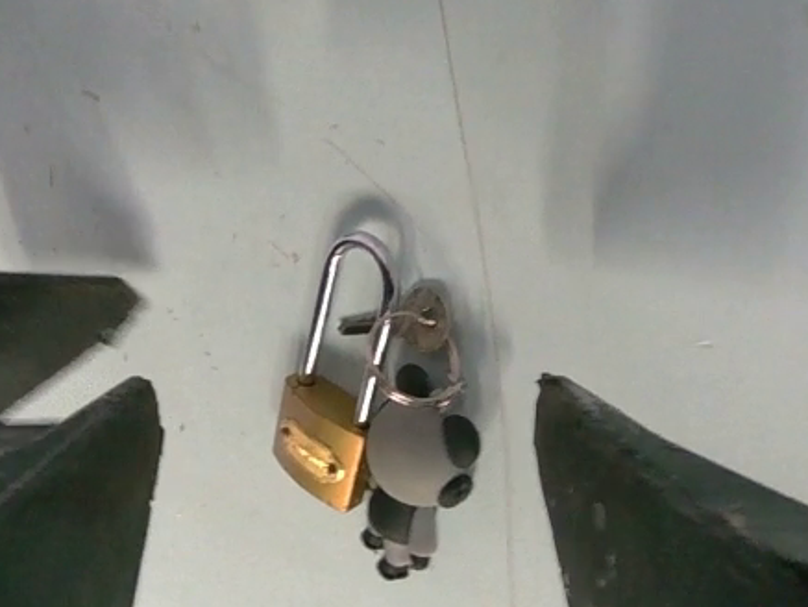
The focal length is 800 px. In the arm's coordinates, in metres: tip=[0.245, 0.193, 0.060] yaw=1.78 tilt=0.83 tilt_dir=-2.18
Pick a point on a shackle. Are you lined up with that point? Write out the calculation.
Shackle: at (357, 243)
Spot straight below the gripper: (462, 330)
Error right in the image ≈ -0.028 m
Error up in the image ≈ 0.016 m
Image right, in the arm's axes = (cos(yaw), sin(yaw)) = (cos(1.78), sin(1.78)) = (-0.208, 0.978)
Image up, in the arm's axes = (-sin(yaw), cos(yaw)) = (-0.978, -0.208)
Move = error right * image right + error up * image up = -0.028 * (-0.208, 0.978) + 0.016 * (-0.978, -0.208) = (-0.010, -0.031) m
Target = tip + move = (0.245, 0.193) + (-0.010, -0.031) = (0.235, 0.162) m
Distance to move = sqrt((-0.010)^2 + (-0.031)^2) = 0.033 m
Lined up (within 0.02 m)? 0.033 >= 0.02, so no
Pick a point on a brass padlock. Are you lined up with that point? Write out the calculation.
Brass padlock: at (324, 415)
Spot straight below the gripper: (462, 330)
Error right in the image ≈ -0.032 m
Error up in the image ≈ -0.028 m
Image right, in the arm's axes = (cos(yaw), sin(yaw)) = (cos(1.78), sin(1.78)) = (-0.208, 0.978)
Image up, in the arm's axes = (-sin(yaw), cos(yaw)) = (-0.978, -0.208)
Move = error right * image right + error up * image up = -0.032 * (-0.208, 0.978) + (-0.028) * (-0.978, -0.208) = (0.034, -0.025) m
Target = tip + move = (0.245, 0.193) + (0.034, -0.025) = (0.279, 0.168) m
Distance to move = sqrt(0.034^2 + (-0.025)^2) = 0.042 m
Lined up (within 0.02 m)? 0.042 >= 0.02, so no
